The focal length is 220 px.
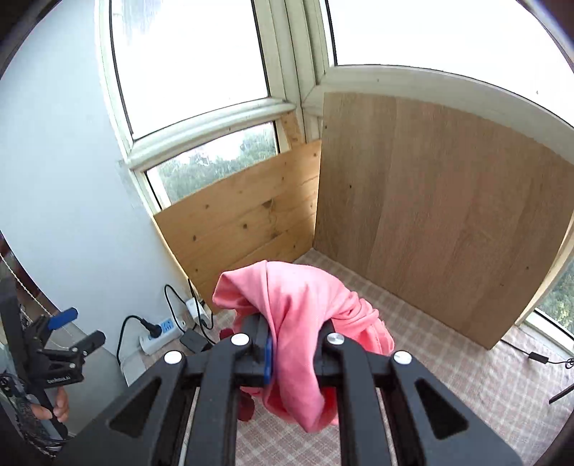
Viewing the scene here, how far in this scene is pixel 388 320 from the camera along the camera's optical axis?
426mm

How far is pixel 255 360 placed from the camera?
7.3cm

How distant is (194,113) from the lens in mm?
437

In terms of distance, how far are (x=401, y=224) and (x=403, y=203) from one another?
0.044 m

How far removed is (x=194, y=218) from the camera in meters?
0.382

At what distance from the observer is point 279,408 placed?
83 mm

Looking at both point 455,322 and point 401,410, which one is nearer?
point 401,410

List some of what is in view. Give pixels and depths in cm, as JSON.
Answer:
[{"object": "pink garment", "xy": [298, 305], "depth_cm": 8.9}]

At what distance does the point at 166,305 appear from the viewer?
1.451 ft

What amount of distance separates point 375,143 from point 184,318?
0.567 metres

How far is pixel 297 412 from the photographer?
0.226ft

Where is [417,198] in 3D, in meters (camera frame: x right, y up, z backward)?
(0.237, 0.074, -0.346)

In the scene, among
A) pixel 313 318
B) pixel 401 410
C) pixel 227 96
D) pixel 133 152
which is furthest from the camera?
pixel 227 96

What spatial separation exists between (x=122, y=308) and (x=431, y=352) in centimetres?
66.4

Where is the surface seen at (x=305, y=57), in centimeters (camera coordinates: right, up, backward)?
(4.3, 42.8, -38.4)

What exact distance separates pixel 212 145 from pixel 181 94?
16.1 centimetres

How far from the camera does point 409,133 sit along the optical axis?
0.303 meters

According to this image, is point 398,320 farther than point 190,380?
Yes
